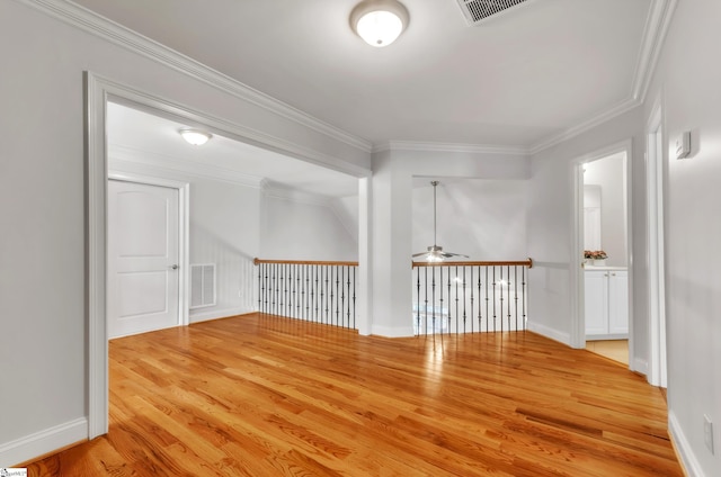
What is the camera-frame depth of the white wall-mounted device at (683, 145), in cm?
148.7
